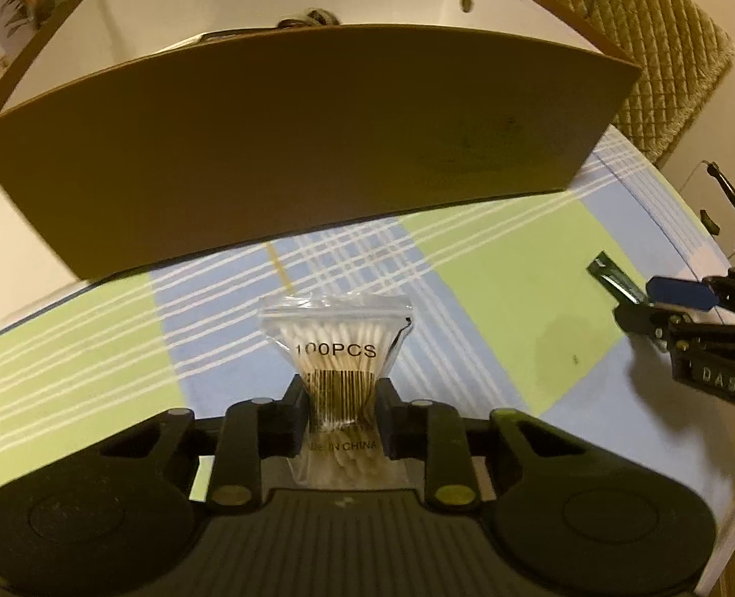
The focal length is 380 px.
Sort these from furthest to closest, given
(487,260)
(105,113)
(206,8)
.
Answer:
1. (206,8)
2. (487,260)
3. (105,113)

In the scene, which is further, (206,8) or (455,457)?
(206,8)

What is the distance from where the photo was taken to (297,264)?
198 mm

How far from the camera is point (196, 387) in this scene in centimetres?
16.1

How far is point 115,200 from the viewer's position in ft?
0.441

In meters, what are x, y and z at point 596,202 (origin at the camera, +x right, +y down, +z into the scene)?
(0.181, -0.074, 0.254)

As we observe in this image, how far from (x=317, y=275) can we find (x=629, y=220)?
0.249 m

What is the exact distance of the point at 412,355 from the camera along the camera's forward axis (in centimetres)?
18.1

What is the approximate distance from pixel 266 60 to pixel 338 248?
0.113m

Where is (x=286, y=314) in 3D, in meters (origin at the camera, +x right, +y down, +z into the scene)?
(-0.035, 0.007, 0.161)

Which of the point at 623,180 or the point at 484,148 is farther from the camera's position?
the point at 623,180

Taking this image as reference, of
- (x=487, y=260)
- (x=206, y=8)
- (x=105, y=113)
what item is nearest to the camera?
(x=105, y=113)

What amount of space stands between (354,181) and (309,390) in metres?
0.102

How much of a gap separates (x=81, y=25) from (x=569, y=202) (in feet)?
1.265

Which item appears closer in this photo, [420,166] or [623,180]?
[420,166]

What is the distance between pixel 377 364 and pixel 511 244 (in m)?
0.126

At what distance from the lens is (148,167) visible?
128 mm

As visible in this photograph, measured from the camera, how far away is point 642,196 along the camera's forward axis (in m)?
0.271

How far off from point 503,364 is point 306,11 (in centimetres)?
34.1

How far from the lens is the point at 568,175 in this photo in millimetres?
234

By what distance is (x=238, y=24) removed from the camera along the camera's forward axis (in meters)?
0.270

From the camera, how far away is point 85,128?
99 mm

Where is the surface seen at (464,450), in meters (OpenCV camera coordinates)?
(0.021, 0.033, 0.077)
